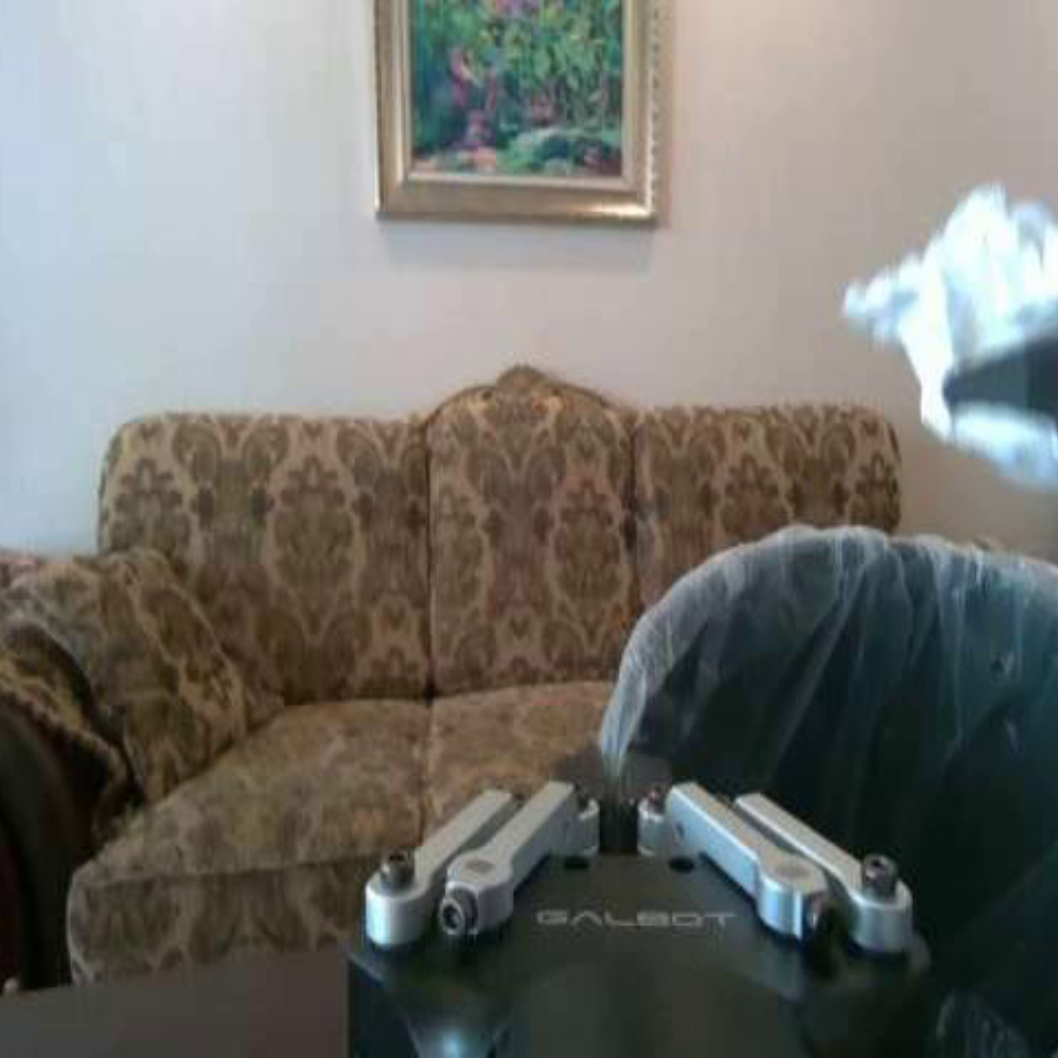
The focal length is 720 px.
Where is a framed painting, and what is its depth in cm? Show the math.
Position in the image: (519, 104)
Edge pixels: (380, 112), (657, 112)
Size in the image = 657 - 380 = 277 px
Actual size: about 78.0 cm
Distance from the camera = focal length * actual size / size in the image = 720 * 78.0 / 277 = 202.7 cm
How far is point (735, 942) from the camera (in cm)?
12.2
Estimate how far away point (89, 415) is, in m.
1.882
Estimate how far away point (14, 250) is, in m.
1.832
